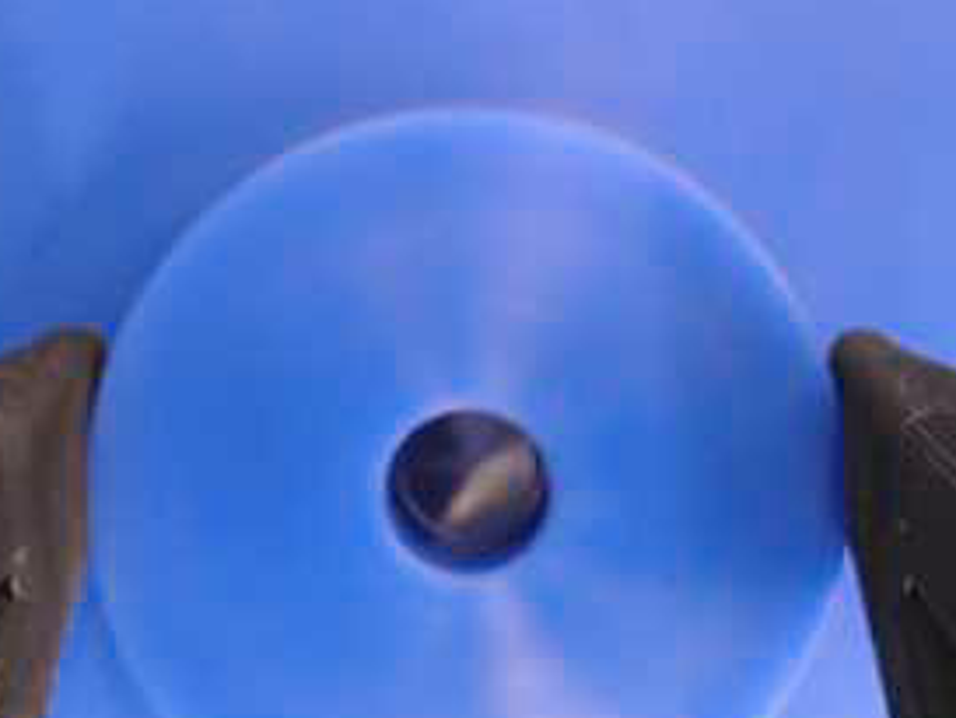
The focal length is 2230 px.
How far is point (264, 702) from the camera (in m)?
0.16
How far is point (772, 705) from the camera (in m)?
0.16
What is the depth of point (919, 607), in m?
0.15
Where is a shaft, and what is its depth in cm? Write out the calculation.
Pixel: (467, 485)
Edges: (390, 490), (548, 490)
Span in pixels = 548 − 390 = 158 px
Physical span ≈ 1.1 cm
Distance from the camera = focal length × physical span ÷ span in pixels = 2230 × 1.1 ÷ 158 = 15.5 cm
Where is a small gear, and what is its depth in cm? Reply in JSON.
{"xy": [499, 8], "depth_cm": 16.4}
